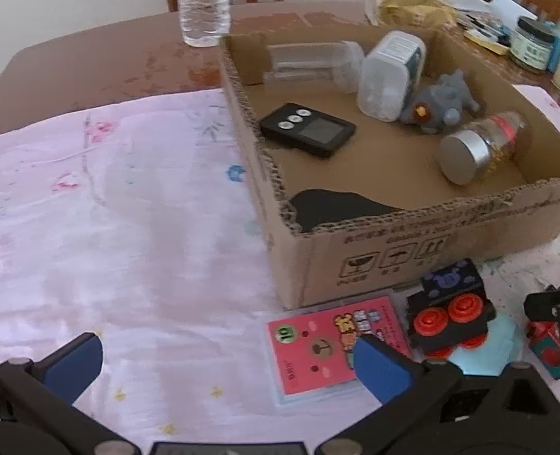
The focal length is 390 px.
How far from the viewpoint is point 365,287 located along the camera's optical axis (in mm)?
226

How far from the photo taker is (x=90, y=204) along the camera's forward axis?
274 mm

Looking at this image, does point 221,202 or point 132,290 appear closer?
point 132,290

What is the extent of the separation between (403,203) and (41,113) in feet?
1.275

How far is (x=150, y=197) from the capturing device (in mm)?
280

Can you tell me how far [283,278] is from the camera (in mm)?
208

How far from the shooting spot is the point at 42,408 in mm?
62

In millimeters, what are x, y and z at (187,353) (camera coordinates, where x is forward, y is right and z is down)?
(207, -52, 72)

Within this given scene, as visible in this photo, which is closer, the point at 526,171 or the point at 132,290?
the point at 132,290

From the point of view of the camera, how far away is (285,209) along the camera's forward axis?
18.2cm

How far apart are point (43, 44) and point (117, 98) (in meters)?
0.298

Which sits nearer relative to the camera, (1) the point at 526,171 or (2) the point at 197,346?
(2) the point at 197,346

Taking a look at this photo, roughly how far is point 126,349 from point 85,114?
263mm

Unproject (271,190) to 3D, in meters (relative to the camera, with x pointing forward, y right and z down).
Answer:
(0.196, -0.004, -0.019)

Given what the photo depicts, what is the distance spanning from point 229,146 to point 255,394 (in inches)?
8.16

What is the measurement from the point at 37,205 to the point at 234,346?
202mm

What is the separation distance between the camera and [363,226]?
0.575 feet

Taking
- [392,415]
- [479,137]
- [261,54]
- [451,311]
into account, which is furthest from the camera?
[261,54]

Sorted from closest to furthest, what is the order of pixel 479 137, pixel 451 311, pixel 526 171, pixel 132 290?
pixel 451 311
pixel 132 290
pixel 479 137
pixel 526 171

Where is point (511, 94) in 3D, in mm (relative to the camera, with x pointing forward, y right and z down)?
(295, 216, -122)

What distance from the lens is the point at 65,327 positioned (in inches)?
8.19

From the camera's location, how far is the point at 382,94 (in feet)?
1.052

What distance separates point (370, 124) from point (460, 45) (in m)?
0.150
